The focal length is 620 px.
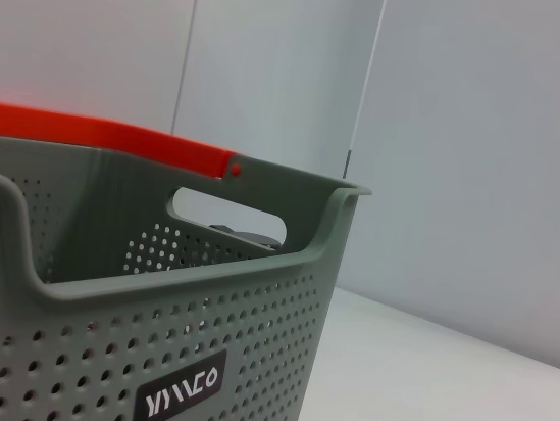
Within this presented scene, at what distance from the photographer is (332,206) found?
343mm

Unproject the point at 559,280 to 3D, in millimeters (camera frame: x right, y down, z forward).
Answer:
(355, 89, 793)

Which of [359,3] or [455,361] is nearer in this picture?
[455,361]

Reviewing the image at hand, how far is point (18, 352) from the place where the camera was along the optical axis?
0.642 ft

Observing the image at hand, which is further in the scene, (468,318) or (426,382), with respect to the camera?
(468,318)

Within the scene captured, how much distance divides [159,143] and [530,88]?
0.521 metres

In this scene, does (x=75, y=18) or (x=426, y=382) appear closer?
(x=75, y=18)

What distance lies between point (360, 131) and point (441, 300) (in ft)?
0.877

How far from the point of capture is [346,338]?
2.285 feet

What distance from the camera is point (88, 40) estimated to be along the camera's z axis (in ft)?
1.619

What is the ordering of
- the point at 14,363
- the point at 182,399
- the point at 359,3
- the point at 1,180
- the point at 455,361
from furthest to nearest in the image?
the point at 359,3
the point at 455,361
the point at 182,399
the point at 14,363
the point at 1,180

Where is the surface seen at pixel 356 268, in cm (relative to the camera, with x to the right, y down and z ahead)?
(11.4, 8.6, 92.1)

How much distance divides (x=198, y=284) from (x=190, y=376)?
0.151 ft

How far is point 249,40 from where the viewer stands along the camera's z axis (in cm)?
66.2

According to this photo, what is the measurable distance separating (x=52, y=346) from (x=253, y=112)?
20.50 inches

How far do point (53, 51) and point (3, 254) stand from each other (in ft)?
1.088

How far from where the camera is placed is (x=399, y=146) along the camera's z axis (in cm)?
88.1

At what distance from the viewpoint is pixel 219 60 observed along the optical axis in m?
0.630

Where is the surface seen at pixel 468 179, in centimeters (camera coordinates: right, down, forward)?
(25.5, -4.2, 83.9)

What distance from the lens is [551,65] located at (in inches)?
30.92

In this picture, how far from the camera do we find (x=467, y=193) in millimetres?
841

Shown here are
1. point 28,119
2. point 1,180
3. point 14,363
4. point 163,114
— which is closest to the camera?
point 1,180

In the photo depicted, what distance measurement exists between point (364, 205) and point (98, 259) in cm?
48.5
